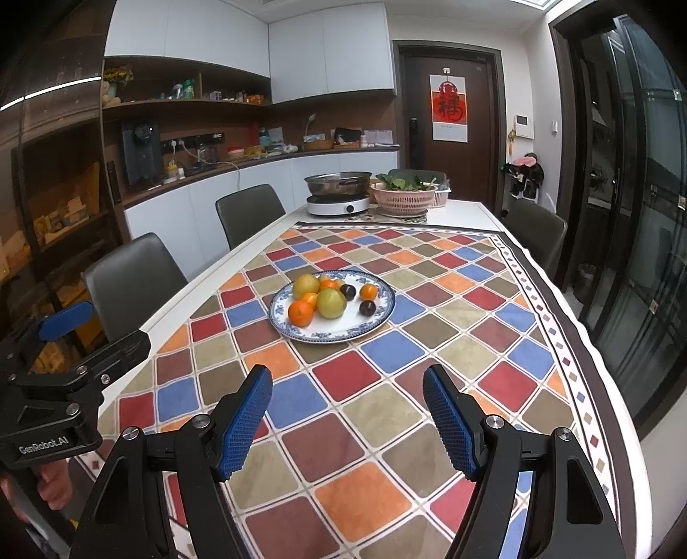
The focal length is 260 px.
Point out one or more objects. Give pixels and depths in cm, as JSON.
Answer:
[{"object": "blue-rimmed plate", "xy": [377, 316], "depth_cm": 41.6}, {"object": "pan", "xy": [338, 189], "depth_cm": 89.3}]

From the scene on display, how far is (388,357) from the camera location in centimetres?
35.3

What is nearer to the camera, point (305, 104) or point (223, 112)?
point (223, 112)

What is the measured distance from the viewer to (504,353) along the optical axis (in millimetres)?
332

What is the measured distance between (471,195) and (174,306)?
8.282 ft

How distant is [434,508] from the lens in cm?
17.5

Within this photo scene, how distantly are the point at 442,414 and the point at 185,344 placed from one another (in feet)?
1.443

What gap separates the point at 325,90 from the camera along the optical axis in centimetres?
161.0

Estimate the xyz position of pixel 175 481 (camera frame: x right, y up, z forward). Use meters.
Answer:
(-0.190, -0.205, 0.191)

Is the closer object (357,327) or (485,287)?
(357,327)

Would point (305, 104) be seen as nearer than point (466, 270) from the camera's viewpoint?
No

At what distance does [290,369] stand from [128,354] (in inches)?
10.22

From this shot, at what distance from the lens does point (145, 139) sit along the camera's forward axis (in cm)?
94.7

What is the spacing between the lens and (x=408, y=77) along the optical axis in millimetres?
1767

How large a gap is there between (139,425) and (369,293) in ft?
1.398

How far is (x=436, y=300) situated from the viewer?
46.1 centimetres

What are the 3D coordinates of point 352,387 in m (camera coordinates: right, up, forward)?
(0.006, -0.112, 0.313)

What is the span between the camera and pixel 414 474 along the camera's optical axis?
8.26 inches
